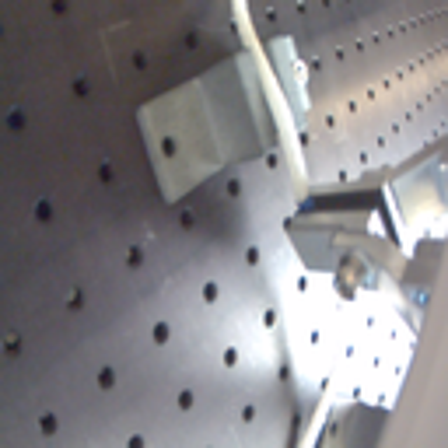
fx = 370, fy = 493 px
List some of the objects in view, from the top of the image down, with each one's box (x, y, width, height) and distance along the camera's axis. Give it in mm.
- gray metal bracket: [136, 35, 176, 168], 133 mm
- white cable: [298, 374, 38, 74], 179 mm

